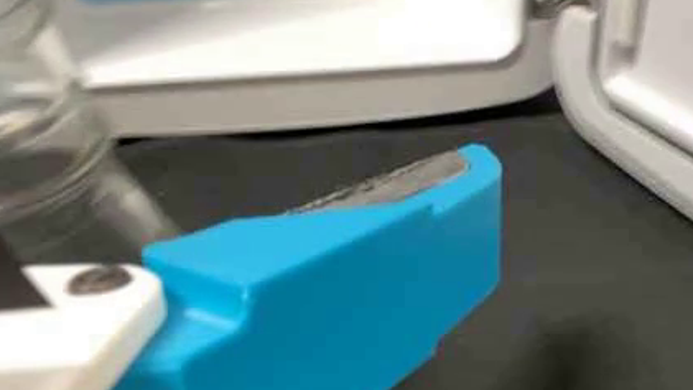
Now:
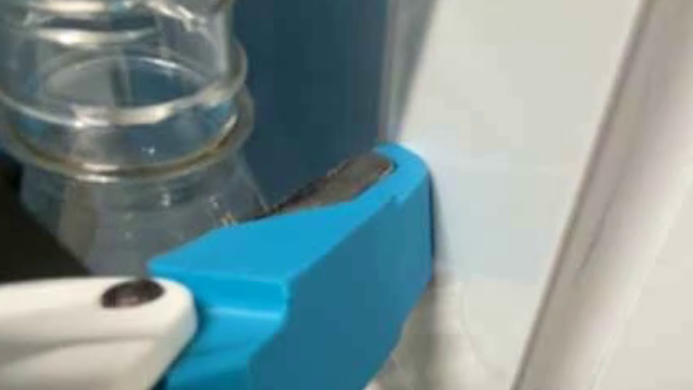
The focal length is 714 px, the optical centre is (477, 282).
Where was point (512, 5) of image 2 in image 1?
out of view
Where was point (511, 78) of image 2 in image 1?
out of view
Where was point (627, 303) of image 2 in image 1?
out of view
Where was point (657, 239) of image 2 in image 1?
out of view
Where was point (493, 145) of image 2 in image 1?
out of view
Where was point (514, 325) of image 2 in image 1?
out of view
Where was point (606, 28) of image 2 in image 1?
out of view
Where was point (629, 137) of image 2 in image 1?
out of view
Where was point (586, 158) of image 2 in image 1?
out of view
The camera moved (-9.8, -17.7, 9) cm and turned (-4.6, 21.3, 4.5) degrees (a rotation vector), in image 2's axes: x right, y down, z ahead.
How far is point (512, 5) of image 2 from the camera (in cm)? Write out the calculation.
Same point in image 1: out of view, so can't triangulate
Estimated depth ≈ 12.2 cm
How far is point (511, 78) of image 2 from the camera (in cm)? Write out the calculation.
Same point in image 1: out of view, so can't triangulate
Estimated depth ≈ 12.7 cm
